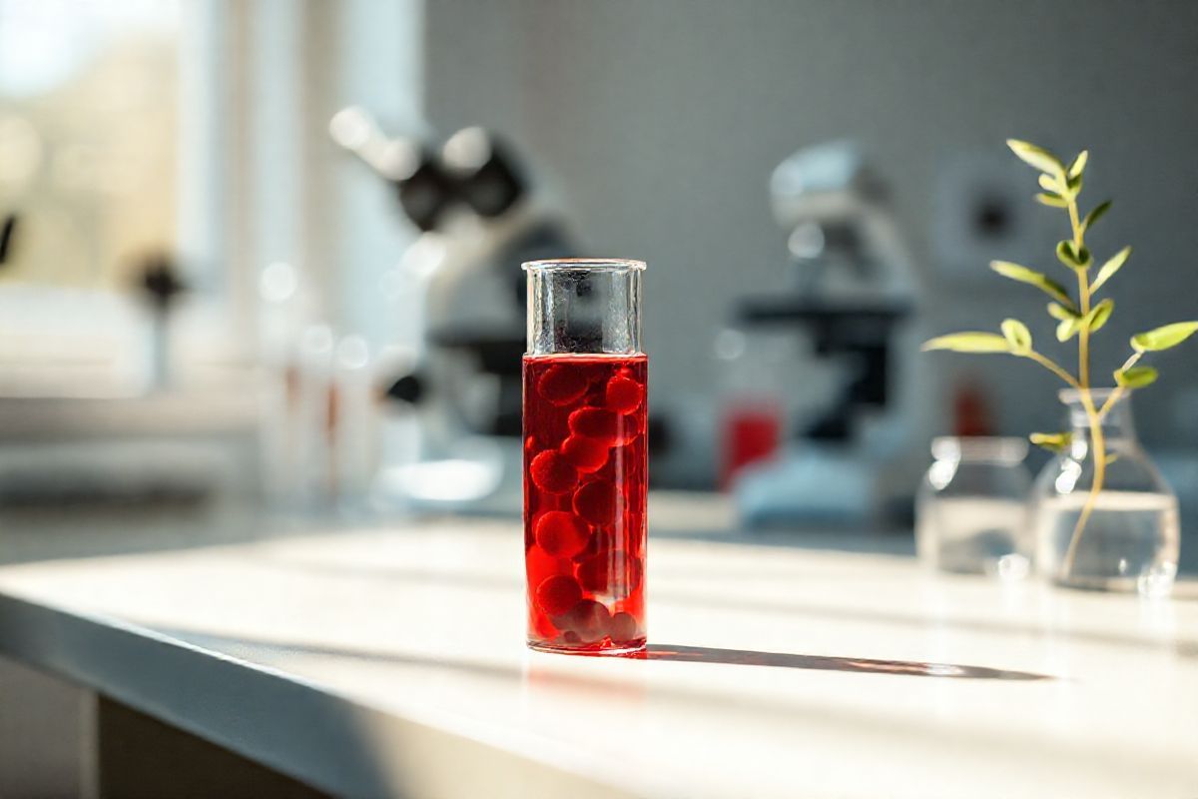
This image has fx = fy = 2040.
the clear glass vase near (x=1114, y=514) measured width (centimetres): 6.6
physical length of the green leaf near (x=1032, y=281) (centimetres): 4.0
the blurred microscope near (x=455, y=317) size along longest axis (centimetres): 34.4
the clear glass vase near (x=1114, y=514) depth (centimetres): 93.4
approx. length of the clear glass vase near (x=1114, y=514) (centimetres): 9.4
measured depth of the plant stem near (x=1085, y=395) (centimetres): 93.7
